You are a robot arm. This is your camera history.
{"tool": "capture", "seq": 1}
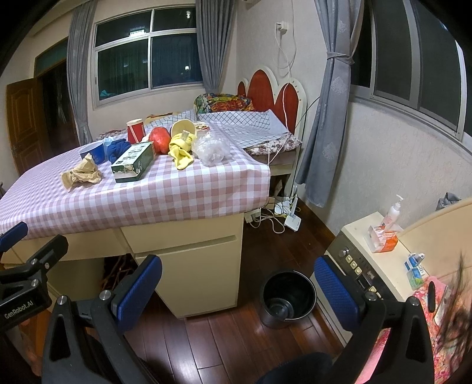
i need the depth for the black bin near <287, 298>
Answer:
Depth: 82.0cm.
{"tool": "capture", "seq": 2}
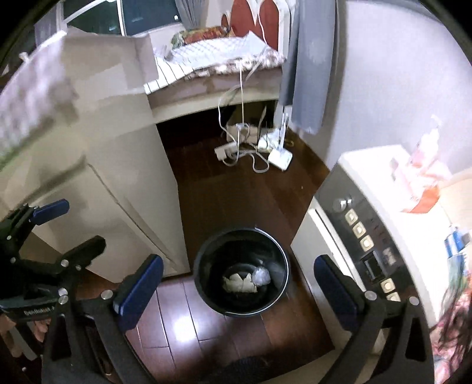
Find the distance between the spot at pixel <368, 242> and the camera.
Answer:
Estimated at 28.7cm.
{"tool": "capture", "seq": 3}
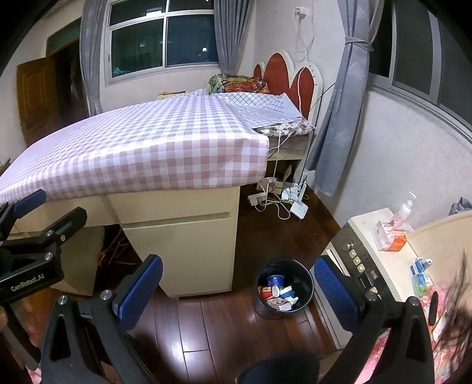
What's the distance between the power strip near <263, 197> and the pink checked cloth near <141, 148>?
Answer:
The distance is about 108.3cm.
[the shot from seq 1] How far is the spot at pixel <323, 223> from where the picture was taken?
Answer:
Looks like 121.8cm.
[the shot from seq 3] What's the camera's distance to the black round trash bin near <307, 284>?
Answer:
It's 65.6cm away.
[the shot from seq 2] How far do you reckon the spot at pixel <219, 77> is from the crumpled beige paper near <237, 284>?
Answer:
Close to 94.0cm.
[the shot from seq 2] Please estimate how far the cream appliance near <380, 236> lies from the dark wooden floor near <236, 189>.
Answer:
70.1cm
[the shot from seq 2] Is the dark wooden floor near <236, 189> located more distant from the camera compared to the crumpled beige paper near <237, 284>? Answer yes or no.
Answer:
yes
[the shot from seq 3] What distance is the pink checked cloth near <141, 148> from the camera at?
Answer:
The pink checked cloth near <141, 148> sits about 26.6cm away.
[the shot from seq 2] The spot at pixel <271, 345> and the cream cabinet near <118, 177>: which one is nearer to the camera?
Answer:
The cream cabinet near <118, 177> is closer.
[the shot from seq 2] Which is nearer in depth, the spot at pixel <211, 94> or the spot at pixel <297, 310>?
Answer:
The spot at pixel <297, 310>.
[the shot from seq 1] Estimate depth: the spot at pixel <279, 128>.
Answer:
I'd estimate 135.0cm.
